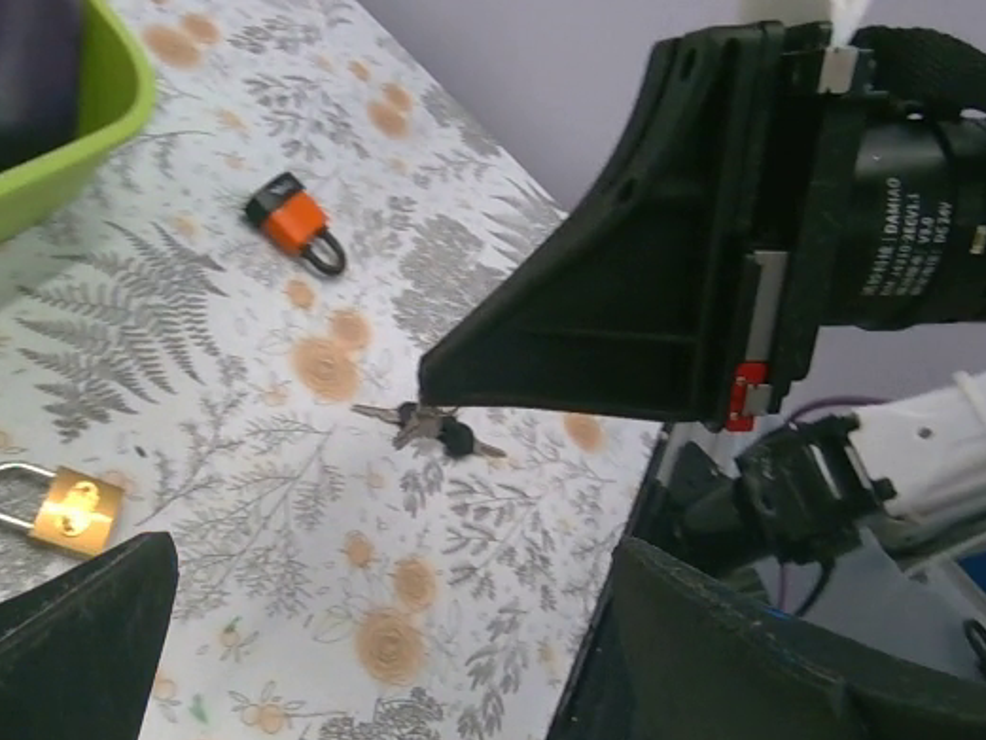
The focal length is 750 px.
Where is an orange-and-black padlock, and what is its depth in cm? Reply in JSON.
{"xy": [284, 212], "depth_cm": 47.1}
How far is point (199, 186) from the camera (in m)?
0.469
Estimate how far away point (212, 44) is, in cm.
53.9
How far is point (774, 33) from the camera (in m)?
0.169
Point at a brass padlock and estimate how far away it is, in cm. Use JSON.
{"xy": [78, 511], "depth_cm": 32.7}
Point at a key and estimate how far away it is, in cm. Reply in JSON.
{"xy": [457, 436], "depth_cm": 48.4}
